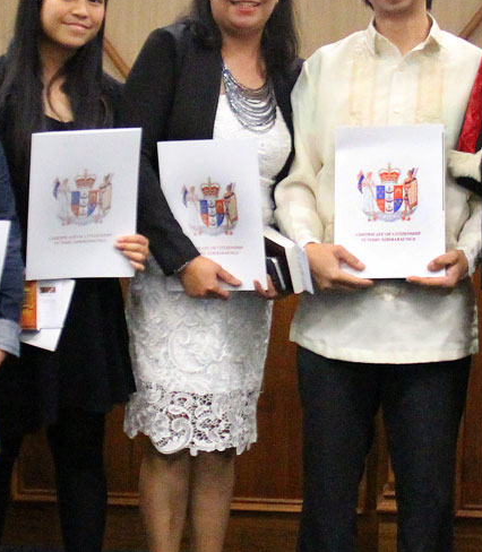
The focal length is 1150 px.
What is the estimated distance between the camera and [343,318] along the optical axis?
2.26 metres

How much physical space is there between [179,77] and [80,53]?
0.21m

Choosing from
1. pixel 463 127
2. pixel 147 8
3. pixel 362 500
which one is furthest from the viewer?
pixel 147 8

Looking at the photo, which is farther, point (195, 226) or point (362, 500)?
point (362, 500)

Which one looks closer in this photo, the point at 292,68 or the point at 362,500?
the point at 292,68

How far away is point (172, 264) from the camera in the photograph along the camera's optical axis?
90.5 inches

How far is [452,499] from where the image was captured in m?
2.30

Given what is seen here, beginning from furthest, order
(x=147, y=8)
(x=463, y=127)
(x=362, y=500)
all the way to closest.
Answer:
(x=147, y=8)
(x=362, y=500)
(x=463, y=127)

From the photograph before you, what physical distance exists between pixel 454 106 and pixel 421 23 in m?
0.19

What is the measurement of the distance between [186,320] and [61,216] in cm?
34

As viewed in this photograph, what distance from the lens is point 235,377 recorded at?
2396mm

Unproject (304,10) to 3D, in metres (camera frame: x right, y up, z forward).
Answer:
(0.26, 1.07, 4.62)

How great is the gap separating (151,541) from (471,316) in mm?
828

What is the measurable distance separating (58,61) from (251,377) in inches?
30.2

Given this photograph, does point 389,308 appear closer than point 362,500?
Yes

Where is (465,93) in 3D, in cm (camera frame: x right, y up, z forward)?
(45, 36, 227)

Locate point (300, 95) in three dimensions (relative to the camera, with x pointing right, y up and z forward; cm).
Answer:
(12, 38, 240)

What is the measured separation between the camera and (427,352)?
221cm

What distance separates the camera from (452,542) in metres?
2.32

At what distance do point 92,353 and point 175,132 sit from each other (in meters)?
0.48

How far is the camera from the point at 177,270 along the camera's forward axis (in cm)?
231

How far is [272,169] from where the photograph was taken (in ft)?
7.95

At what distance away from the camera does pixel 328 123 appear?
232 centimetres
